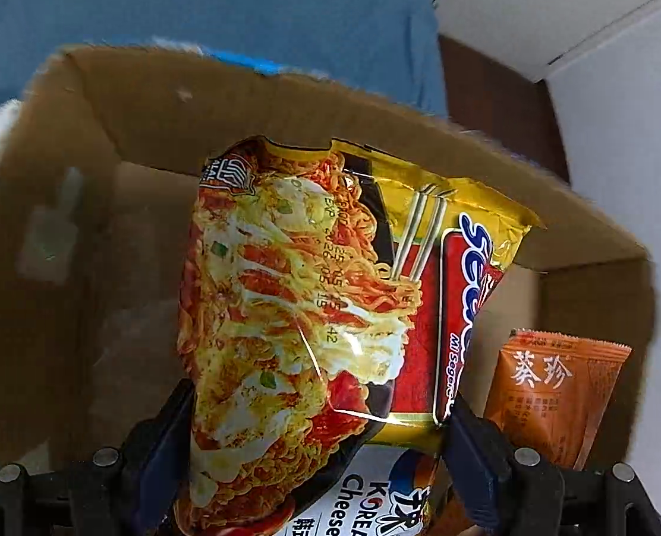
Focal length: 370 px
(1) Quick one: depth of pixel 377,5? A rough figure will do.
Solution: approx. 79 centimetres
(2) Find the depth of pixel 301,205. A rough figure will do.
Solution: approx. 10 centimetres
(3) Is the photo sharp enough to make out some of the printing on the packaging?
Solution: Yes, some of the printed words and characters can be read.
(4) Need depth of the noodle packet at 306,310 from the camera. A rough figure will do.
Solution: approx. 10 centimetres
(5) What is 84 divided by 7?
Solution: It is 12
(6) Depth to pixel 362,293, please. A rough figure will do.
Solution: approx. 10 centimetres
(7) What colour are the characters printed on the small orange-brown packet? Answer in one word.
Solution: White
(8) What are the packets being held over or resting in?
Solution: An open cardboard box
